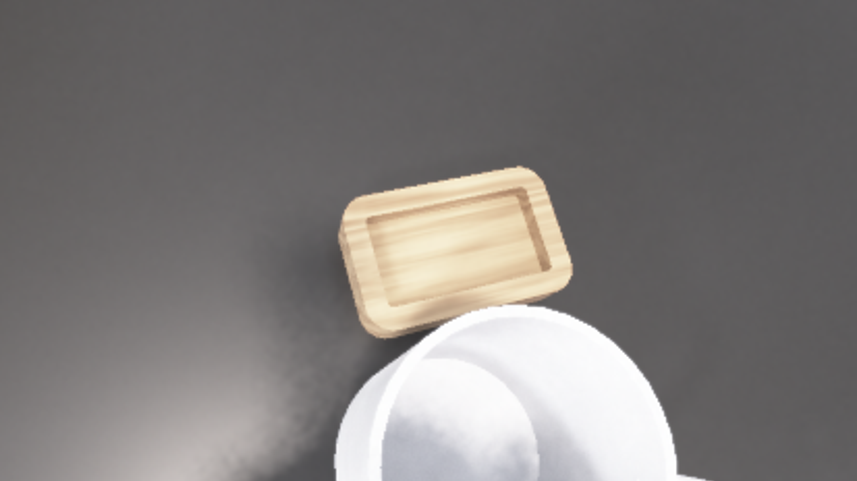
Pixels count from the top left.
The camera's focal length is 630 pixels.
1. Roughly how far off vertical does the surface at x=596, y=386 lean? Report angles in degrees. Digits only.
0
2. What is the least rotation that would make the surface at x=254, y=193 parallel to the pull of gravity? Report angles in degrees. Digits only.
90
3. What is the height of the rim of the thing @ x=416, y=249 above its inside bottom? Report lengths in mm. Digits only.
10
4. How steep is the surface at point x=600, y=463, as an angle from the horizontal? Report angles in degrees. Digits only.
90
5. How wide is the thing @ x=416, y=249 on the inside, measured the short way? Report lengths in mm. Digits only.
38
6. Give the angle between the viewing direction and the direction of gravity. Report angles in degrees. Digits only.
23
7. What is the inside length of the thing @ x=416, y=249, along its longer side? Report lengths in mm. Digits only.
71
